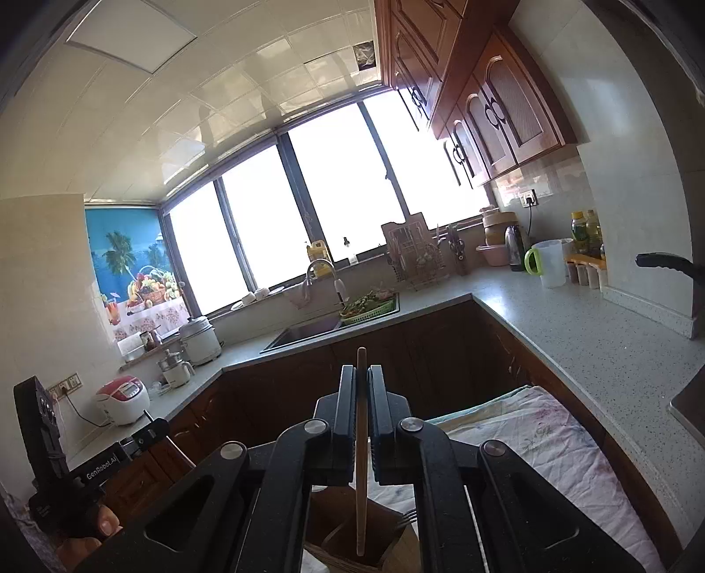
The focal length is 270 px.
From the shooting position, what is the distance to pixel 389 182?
1.772 m

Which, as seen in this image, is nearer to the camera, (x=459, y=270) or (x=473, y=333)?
(x=473, y=333)

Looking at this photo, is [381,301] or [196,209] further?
[196,209]

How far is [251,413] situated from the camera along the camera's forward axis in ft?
4.827

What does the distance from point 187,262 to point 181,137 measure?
1.174 m

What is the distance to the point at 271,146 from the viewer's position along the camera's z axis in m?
1.779

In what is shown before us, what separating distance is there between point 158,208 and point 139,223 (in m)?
0.335

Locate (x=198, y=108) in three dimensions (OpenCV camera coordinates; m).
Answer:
(-0.927, -1.131, 1.067)

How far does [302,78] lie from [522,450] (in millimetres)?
1960

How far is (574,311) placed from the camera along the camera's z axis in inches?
23.38

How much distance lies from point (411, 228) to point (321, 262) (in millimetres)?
627

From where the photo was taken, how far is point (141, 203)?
1707 millimetres

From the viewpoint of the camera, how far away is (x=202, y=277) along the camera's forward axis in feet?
6.955

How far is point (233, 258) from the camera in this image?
80.49 inches

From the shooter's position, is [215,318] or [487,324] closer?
[487,324]

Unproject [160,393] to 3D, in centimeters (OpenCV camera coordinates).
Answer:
(-119.7, 54.7, 125.3)

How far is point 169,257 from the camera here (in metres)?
2.009

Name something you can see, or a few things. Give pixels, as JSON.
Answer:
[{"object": "wooden chopstick", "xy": [361, 485]}]
